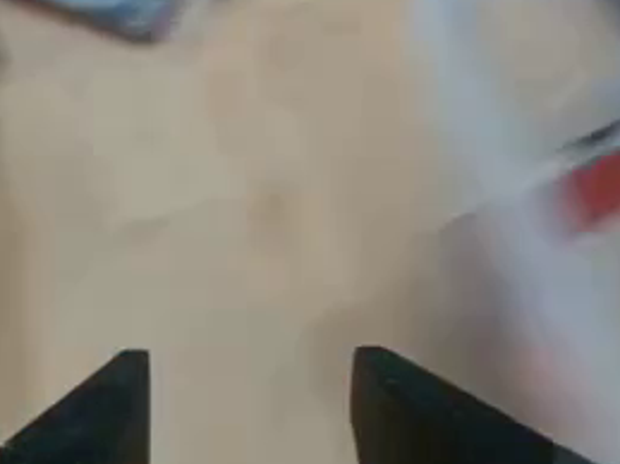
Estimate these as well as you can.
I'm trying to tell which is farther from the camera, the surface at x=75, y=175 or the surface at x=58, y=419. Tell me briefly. It would be the surface at x=75, y=175.
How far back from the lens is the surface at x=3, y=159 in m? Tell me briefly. It's about 0.341 metres away.
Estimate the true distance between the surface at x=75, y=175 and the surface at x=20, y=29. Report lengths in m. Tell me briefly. It comes to 0.100 metres.
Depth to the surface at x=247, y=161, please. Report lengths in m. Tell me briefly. It's about 0.345 metres away.
